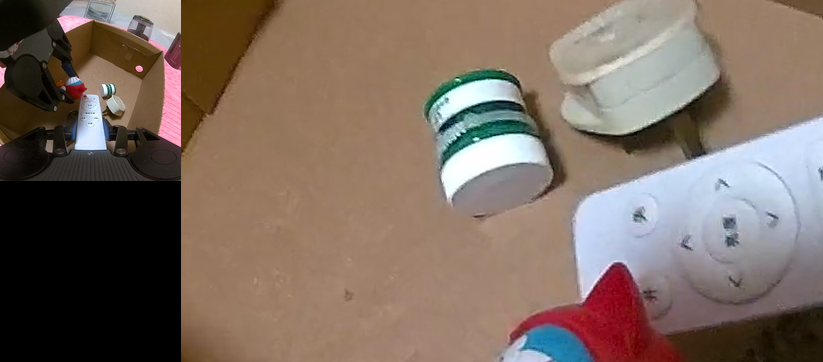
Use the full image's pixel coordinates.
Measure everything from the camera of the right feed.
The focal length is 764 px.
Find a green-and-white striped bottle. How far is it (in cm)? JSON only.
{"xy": [488, 149], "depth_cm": 20.1}
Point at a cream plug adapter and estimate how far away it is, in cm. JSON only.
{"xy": [636, 62], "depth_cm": 19.1}
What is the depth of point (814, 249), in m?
0.15
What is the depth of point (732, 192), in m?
0.16
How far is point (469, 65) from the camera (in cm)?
24.7
